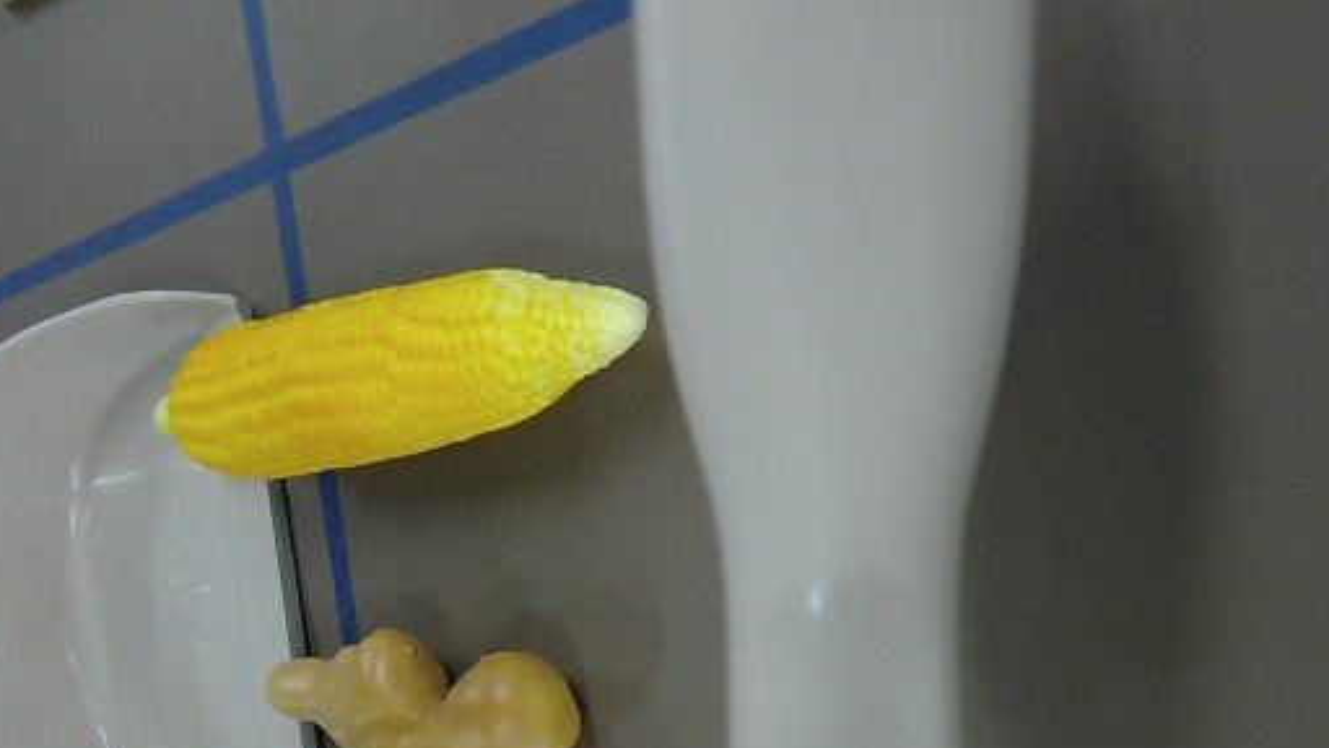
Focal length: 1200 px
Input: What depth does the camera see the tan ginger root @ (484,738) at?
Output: The tan ginger root @ (484,738) sits about 13.6 in away.
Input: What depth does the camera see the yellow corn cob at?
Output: The yellow corn cob sits about 12.5 in away.
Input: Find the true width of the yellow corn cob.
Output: roughly 1.7 in
